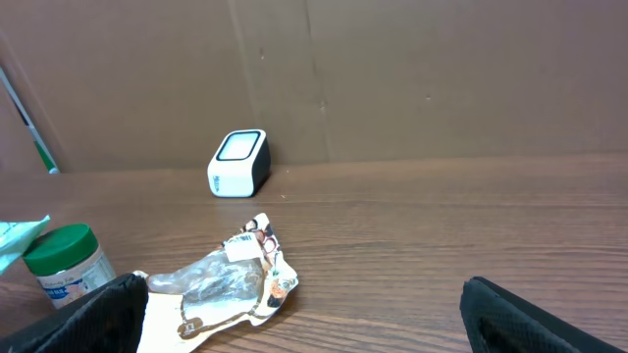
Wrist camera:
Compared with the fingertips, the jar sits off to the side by 26.6 centimeters to the left.
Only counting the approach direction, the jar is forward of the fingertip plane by 19.7 centimeters.
